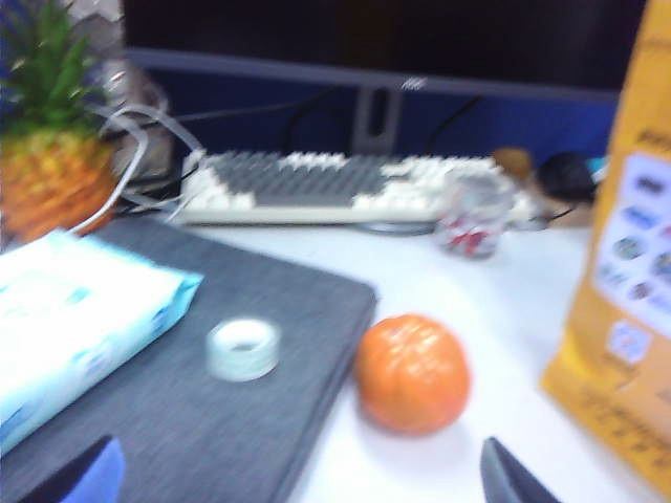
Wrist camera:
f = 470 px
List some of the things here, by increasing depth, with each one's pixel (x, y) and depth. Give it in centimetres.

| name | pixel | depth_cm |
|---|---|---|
| dark gray mat | [185, 434] | 27.0 |
| orange fruit | [412, 374] | 28.1 |
| wet wipes pack | [73, 310] | 29.0 |
| yellow bag | [611, 368] | 29.4 |
| tape roll | [237, 349] | 33.1 |
| pineapple | [56, 171] | 41.7 |
| clear glass jar | [473, 219] | 53.0 |
| white cable | [177, 129] | 53.8 |
| white cable | [143, 140] | 54.0 |
| white cable | [142, 201] | 54.3 |
| white gray keyboard | [229, 187] | 56.0 |
| black computer monitor | [574, 49] | 58.9 |
| white cable | [195, 157] | 60.5 |
| black computer mouse | [566, 176] | 68.7 |

